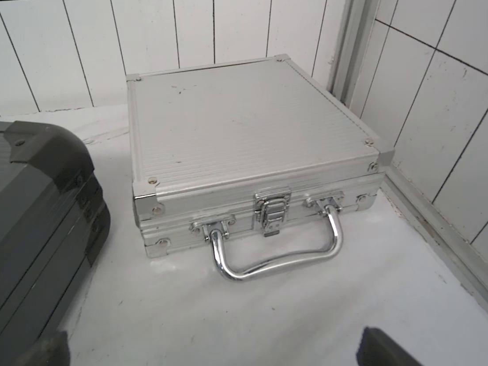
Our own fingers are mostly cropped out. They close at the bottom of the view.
Input: To aim straight at the silver case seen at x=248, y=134, how far up or down in the gripper's own frame should the gripper travel? Answer in a sentence.
Output: According to the wrist camera, the silver case sits relative to the claw's center line at 3mm up.
Input: How far do I shift left or right to line up with the silver case? Answer in a sentence.
Output: The off-center distance of the silver case from the gripper centerline is 27mm to the right.
Input: How far in front of the end effector tip, along its axis, is the silver case? Answer in a sentence.
Output: The axial distance from the jaws to the silver case is 194mm.
